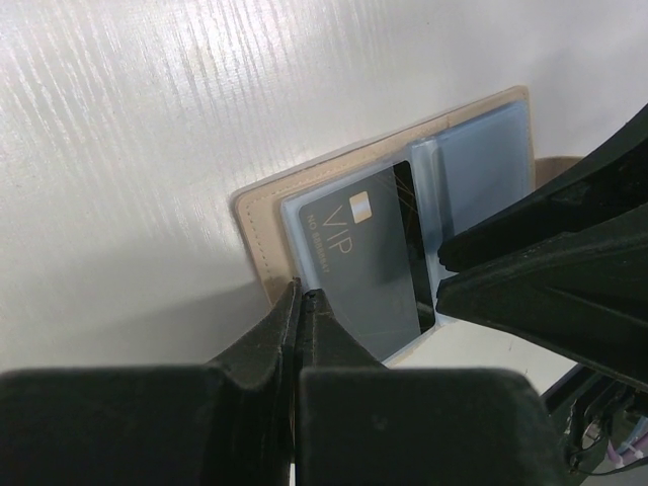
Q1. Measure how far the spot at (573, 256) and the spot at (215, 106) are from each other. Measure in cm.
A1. ~12.1cm.

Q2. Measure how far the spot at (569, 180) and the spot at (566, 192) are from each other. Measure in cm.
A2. ~0.5cm.

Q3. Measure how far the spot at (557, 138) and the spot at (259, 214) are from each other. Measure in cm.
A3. ~18.2cm.

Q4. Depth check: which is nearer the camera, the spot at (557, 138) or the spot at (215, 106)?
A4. The spot at (215, 106).

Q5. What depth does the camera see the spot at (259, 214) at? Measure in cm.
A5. ~14.1cm.

